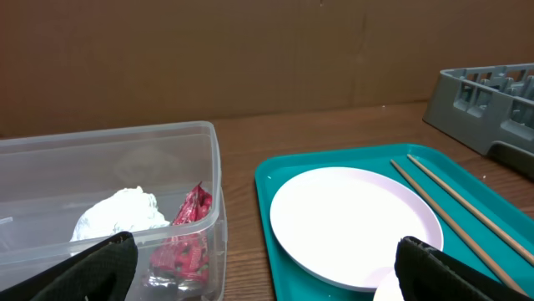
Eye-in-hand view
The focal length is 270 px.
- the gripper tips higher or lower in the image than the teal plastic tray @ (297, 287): higher
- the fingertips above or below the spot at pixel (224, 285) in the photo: above
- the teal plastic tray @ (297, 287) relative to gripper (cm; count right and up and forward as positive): 2.9, -15.6, 10.3
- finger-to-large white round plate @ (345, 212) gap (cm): 26.4
